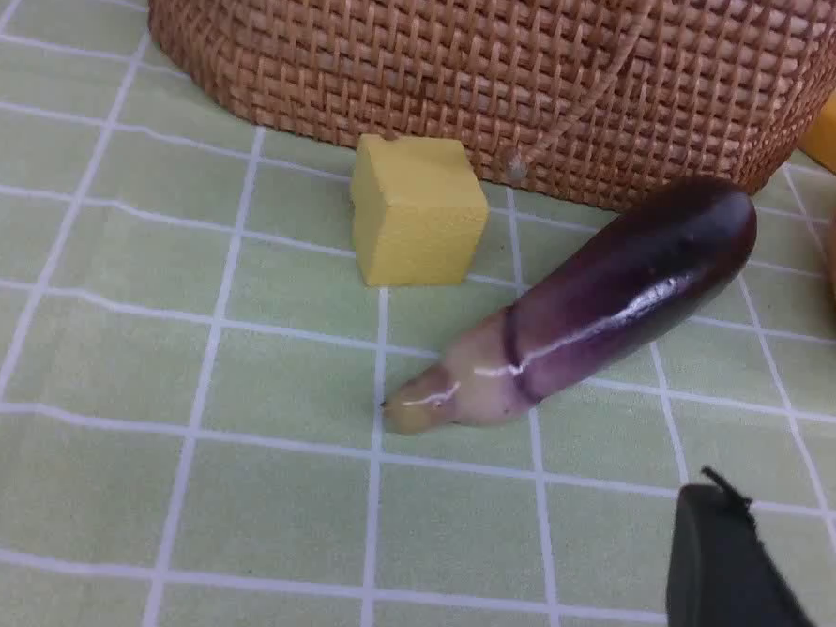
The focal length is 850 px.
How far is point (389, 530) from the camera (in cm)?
21.8
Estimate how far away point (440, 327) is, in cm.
27.5
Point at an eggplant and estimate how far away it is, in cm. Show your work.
Pixel: (616, 292)
Edge pixels: (545, 276), (609, 365)
Span in pixels = sqrt((609 - 545)^2 + (365 - 276)^2) = 110 px
True span ≈ 3.3 cm
Distance = focal length * true span / span in pixels = 850 * 3.3 / 110 = 25.5 cm
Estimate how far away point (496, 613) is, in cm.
21.2
